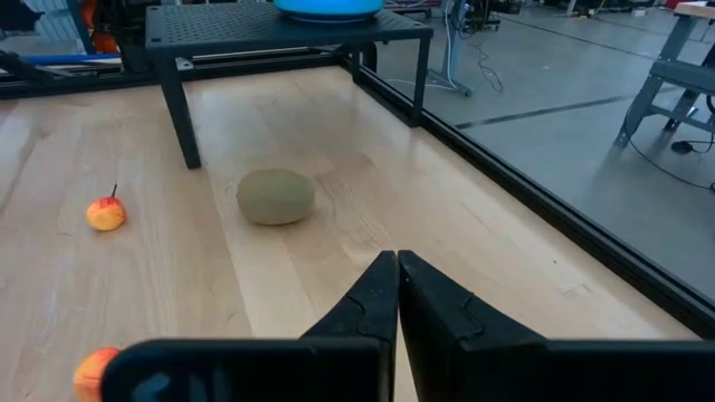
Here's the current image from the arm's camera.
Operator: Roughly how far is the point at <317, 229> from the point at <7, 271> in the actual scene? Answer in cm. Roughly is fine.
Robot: 25 centimeters.
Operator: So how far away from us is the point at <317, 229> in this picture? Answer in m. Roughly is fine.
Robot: 0.34 meters.
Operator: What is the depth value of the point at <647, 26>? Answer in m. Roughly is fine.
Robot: 4.97 meters.
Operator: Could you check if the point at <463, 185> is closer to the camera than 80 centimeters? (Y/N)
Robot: Y.
